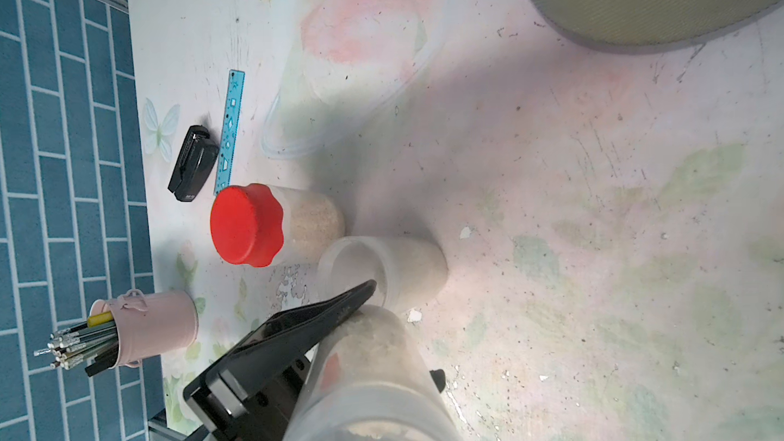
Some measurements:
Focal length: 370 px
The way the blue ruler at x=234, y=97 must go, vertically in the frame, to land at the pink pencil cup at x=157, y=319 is down.
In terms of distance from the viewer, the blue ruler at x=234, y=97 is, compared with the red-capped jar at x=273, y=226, farther.
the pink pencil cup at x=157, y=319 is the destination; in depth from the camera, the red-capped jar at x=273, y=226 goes farther
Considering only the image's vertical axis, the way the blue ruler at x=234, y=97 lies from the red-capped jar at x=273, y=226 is up.
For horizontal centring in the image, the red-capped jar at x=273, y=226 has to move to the right.
